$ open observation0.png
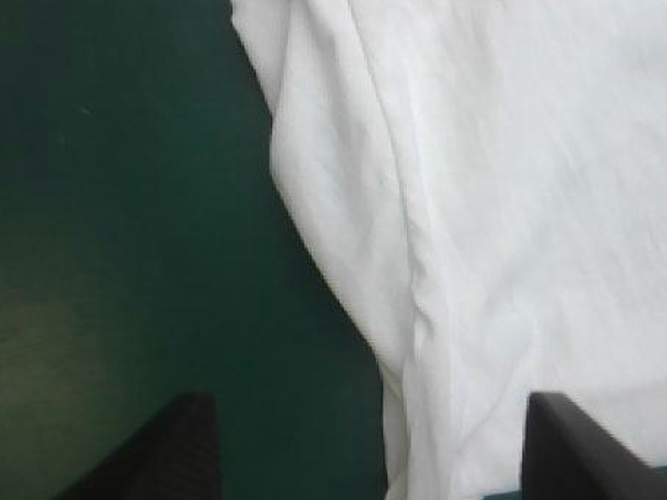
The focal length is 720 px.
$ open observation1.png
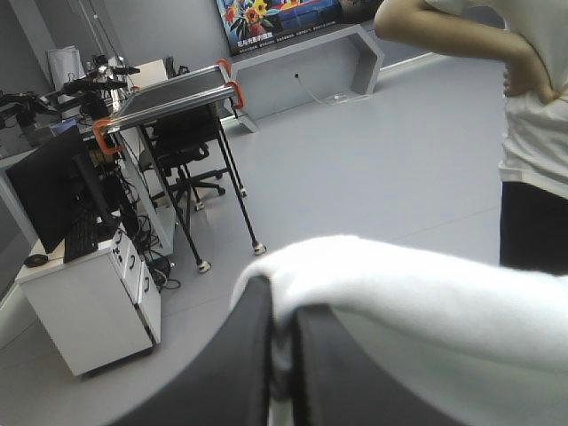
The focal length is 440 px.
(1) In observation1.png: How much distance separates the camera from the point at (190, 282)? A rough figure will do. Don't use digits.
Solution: two hundred sixty-three centimetres
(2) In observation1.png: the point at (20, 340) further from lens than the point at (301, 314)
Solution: yes
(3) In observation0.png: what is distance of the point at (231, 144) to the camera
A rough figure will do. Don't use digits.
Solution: twenty-seven centimetres
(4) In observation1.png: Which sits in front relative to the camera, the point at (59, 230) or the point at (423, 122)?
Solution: the point at (59, 230)
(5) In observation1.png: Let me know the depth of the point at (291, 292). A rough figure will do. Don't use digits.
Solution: ten centimetres
